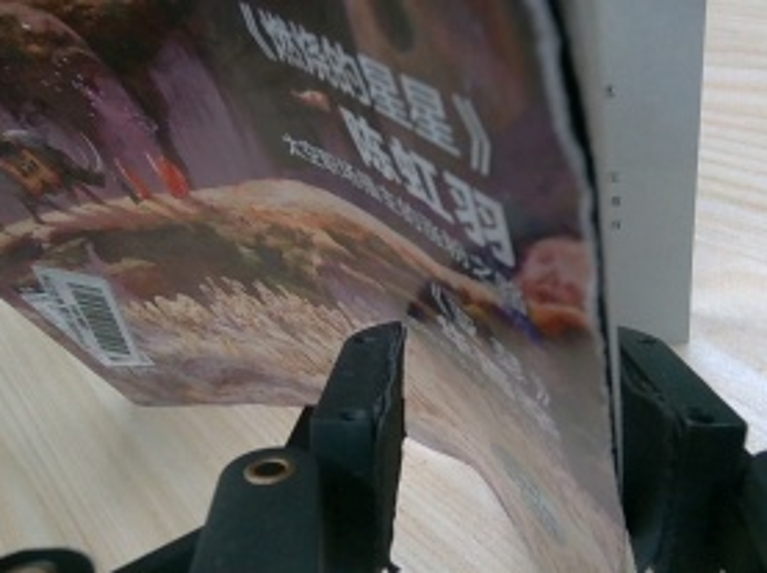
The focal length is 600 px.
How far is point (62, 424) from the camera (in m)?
0.21
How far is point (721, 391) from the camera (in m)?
0.16
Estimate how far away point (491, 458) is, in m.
0.13
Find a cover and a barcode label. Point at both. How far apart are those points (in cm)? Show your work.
Cover: at (231, 178), depth ≈ 9.8 cm
Barcode label: at (76, 303), depth ≈ 16.7 cm
Gap across the image ≈ 7.0 cm
Depth gap = 16.7 - 9.8 = 6.9 cm
Distance = sqrt(gap across the image^2 + depth gap^2) = sqrt(7.0^2 + 6.9^2) = 9.8 cm
